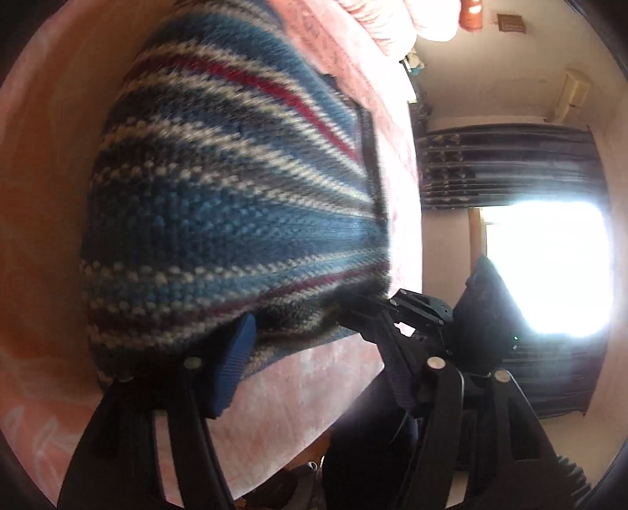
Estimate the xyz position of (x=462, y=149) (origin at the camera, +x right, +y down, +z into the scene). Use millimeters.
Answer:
(1678, -1232, 2171)

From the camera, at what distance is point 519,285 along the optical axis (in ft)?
6.482

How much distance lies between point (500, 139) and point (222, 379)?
3.140 metres

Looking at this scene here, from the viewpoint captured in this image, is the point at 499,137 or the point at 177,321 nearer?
the point at 177,321

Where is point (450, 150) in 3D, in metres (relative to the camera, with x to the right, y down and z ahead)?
(1.543, -1.225, 2.253)

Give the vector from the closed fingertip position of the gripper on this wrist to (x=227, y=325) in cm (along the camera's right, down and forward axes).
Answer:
(-3.9, -0.5, -3.0)

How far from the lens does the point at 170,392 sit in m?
0.061

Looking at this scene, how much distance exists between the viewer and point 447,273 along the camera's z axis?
234.8 cm

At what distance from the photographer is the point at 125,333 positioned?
0.063 metres

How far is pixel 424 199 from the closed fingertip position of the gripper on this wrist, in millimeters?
2631

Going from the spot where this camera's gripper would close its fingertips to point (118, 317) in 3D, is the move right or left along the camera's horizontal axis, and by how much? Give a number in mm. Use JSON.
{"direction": "left", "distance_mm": 68}

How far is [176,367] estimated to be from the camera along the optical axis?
7.7cm

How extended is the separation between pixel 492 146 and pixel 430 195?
103.1 cm

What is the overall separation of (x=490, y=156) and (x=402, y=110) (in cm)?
234.7

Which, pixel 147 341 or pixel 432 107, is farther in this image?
pixel 432 107

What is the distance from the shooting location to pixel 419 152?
2426mm

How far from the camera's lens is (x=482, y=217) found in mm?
2184

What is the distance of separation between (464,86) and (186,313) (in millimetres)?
2861

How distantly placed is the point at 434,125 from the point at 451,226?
1.274m

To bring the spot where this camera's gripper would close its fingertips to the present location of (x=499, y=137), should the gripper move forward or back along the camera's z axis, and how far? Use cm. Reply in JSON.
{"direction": "forward", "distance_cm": 176.1}

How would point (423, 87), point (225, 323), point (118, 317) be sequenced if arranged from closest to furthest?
point (118, 317) → point (225, 323) → point (423, 87)

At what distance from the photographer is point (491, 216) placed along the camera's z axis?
2159 millimetres

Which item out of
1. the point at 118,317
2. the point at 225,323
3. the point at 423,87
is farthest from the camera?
the point at 423,87

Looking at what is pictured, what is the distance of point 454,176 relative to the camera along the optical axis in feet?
7.343

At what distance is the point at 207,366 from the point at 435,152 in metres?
2.946

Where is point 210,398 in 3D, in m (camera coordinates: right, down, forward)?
(-0.034, 0.046, 0.063)
